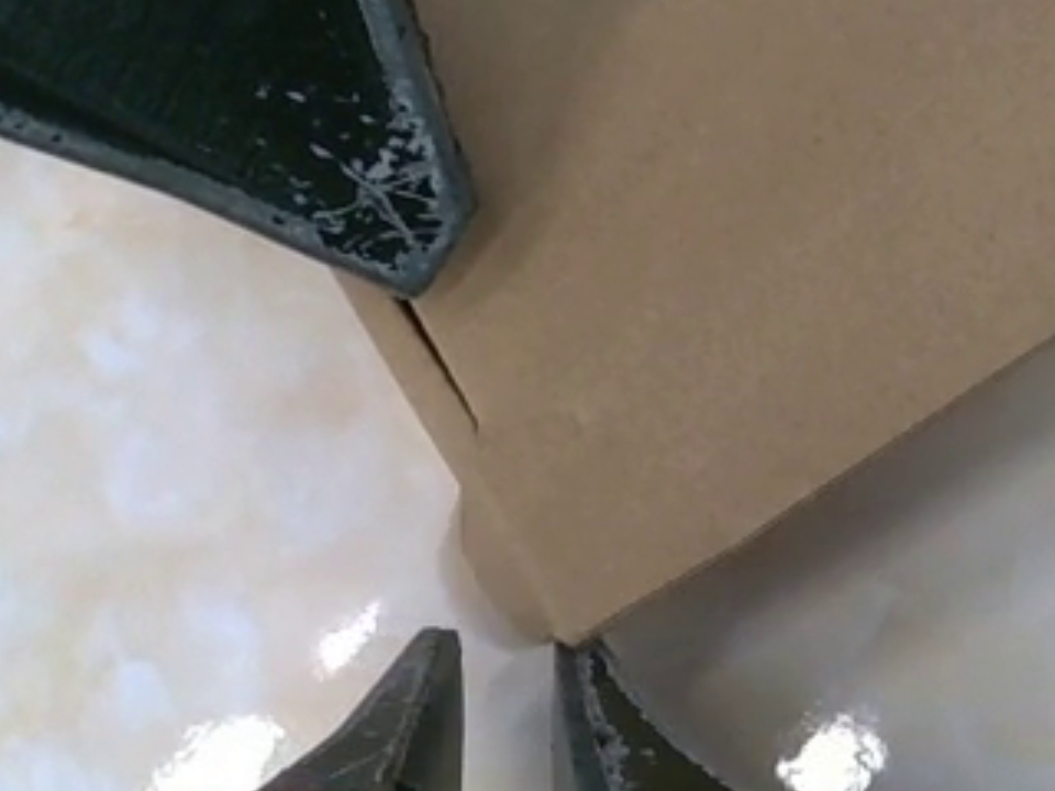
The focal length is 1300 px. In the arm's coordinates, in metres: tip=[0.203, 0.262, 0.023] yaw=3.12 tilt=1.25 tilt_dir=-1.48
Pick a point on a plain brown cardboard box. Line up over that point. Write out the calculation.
Plain brown cardboard box: at (875, 21)
Where the gripper would land: (544, 683)
Error right in the image ~ 0.048 m
Error up in the image ~ 0.066 m
Image right, in the arm's axes = (cos(yaw), sin(yaw)) = (cos(3.12), sin(3.12)) = (-1.000, 0.022)
Image up, in the arm's axes = (-sin(yaw), cos(yaw)) = (-0.022, -1.000)
Move = error right * image right + error up * image up = 0.048 * (-1.000, 0.022) + 0.066 * (-0.022, -1.000) = (-0.049, -0.065) m
New position = tip + move = (0.203, 0.262) + (-0.049, -0.065) = (0.154, 0.197) m
Distance to move = sqrt((-0.049)**2 + (-0.065)**2) = 0.081 m
Lined up to begin with (within 0.02 m)? 0.081 >= 0.02, so no
